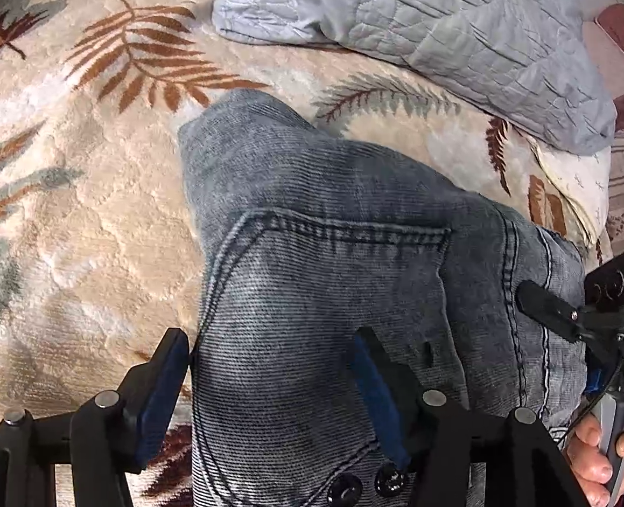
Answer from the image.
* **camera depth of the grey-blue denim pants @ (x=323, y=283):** 12.3 cm
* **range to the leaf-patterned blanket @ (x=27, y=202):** 11.6 cm
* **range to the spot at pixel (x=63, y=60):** 15.2 cm
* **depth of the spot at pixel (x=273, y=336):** 11.0 cm
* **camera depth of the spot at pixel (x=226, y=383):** 10.4 cm
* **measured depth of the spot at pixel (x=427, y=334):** 13.6 cm
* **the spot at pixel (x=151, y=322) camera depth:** 12.9 cm
